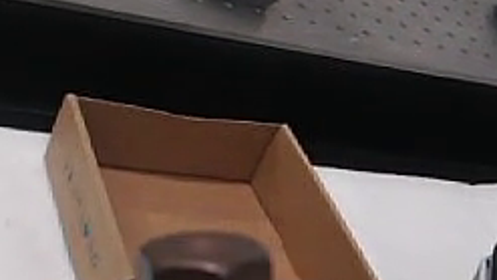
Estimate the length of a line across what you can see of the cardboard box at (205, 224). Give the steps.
Real span ~ 16.1 cm
Edge pixels: (61, 221), (347, 228)
Span in the image = sqrt((347 - 61)**2 + (228 - 221)**2) = 286 px
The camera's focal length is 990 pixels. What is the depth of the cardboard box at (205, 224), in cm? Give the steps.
Depth = focal length * real span / span in the image = 990 * 16.1 / 286 = 55.7 cm
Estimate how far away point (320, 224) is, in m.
0.58
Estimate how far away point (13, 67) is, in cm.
64.7
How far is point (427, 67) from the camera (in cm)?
76.3
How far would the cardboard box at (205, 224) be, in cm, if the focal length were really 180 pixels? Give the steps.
Depth = focal length * real span / span in the image = 180 * 16.1 / 286 = 10.1 cm
